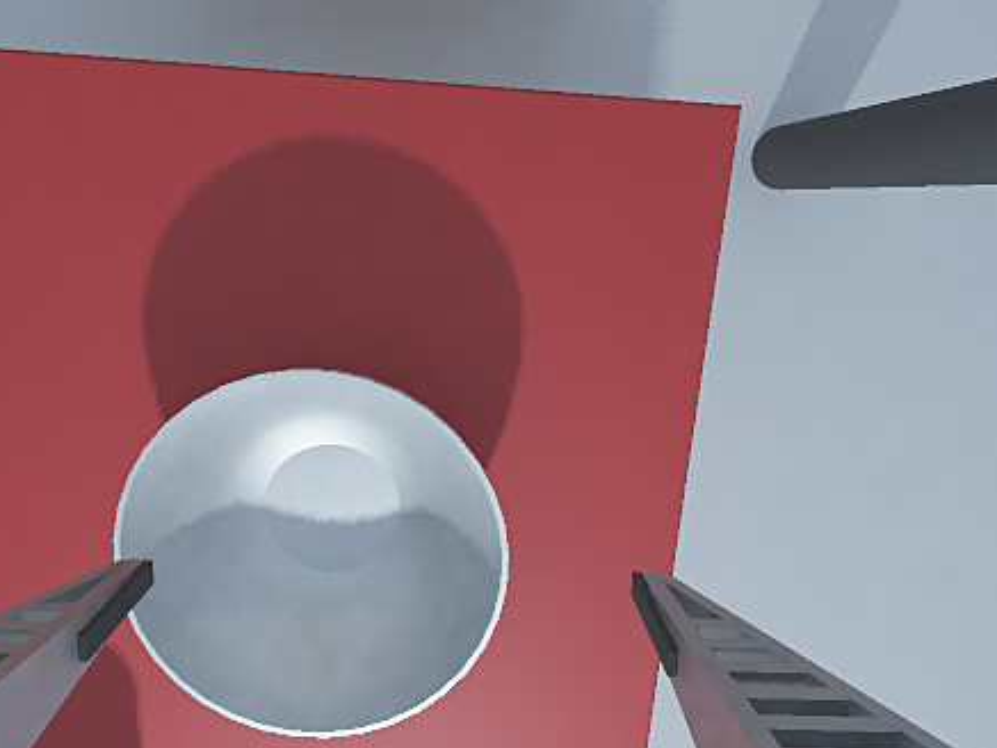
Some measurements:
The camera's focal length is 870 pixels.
Along the hand's own axes, what displacement gets it to the surface at (514, 616)? I need it in centimeters. No need to be exact.
right 4, down 18, forward 35
If I'm looking through this camera, how far away is the bowl located at (313, 553)? I need it in centimeters. No need to be exact.
51
Is the bowl located at (313, 553) to the gripper's left or to its right?
left
The surface at (368, 717): how far above or below the gripper axis, as the wrist camera sees it? I need it in centimeters. No need to be exact.
down 20
left or right of the jaws: the surface at (368, 717)
left
With 15 centimetres more along my pointing direction, would I still be short of the surface at (503, 454)? Yes or no?
yes
How deep is the surface at (368, 717) relative to the fingertips, in the gripper's pointing direction? I need it in centimeters. No need to be exact.
28
